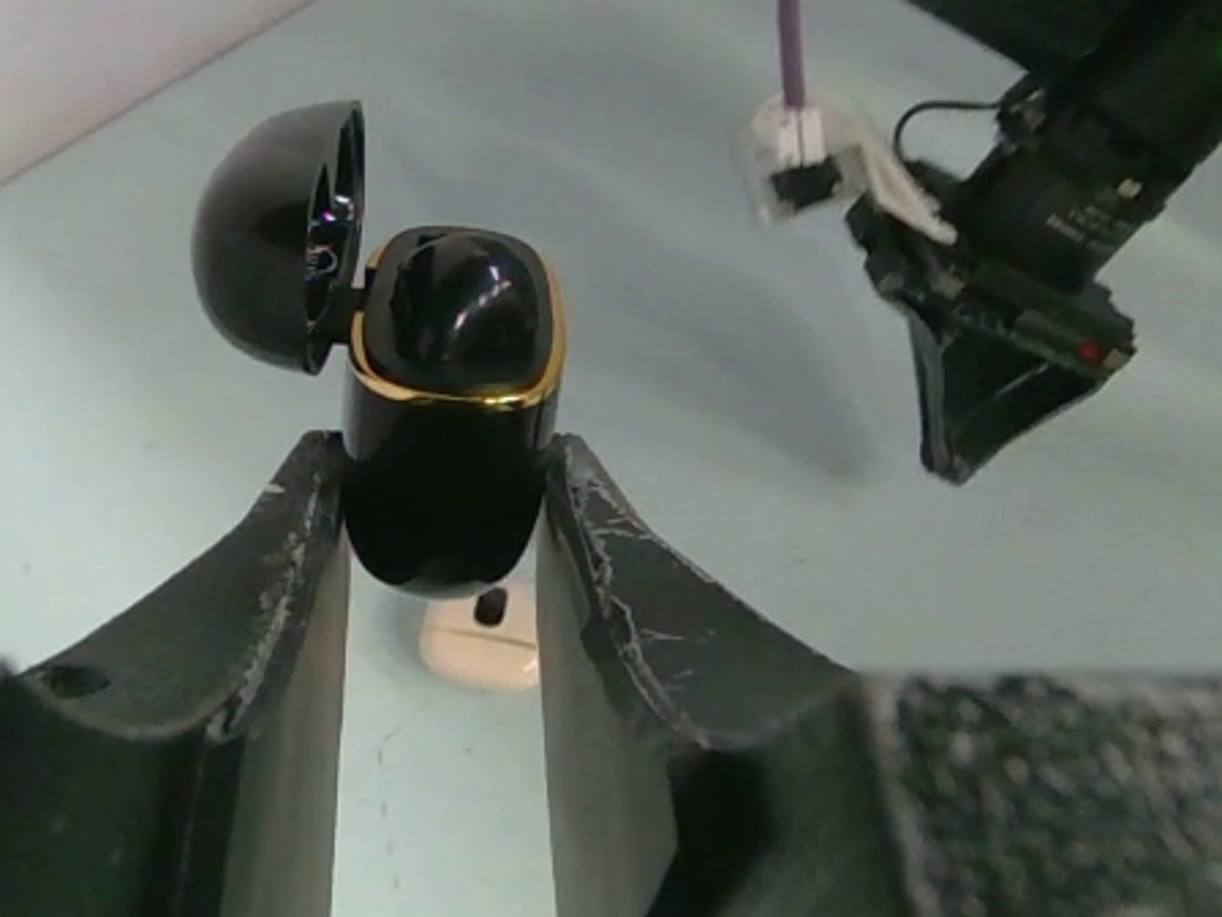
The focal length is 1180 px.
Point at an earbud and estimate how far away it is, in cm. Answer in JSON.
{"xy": [447, 325], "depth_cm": 11.6}
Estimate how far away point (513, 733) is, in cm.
46.3
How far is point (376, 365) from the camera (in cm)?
11.5
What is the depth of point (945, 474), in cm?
48.0
